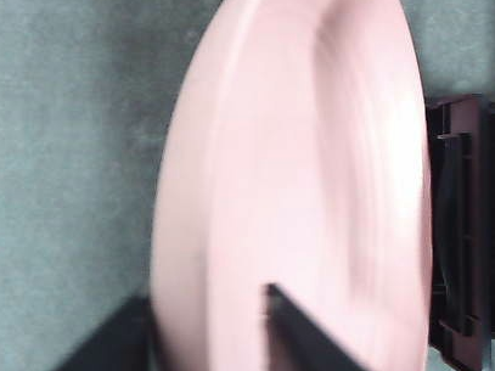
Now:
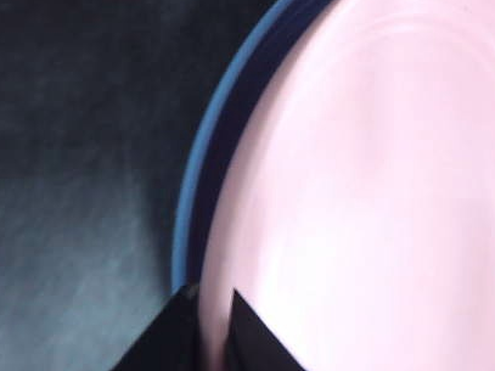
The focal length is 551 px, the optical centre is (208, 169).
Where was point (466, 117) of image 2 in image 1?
out of view
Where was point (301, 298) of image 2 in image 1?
out of view
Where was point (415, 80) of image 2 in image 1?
out of view
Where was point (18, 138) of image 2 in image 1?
out of view
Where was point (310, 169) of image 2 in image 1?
out of view
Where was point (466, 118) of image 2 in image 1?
out of view
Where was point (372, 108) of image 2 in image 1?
out of view
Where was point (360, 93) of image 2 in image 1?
out of view
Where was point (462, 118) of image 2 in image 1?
out of view
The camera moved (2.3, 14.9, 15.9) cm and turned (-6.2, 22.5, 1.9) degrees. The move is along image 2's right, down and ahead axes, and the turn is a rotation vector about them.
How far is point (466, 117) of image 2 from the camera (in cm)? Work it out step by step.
In image 1: out of view, so can't triangulate
Depth by eye ≈ 20.4 cm
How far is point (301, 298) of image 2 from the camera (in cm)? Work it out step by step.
In image 1: out of view, so can't triangulate
Depth by eye ≈ 16.8 cm
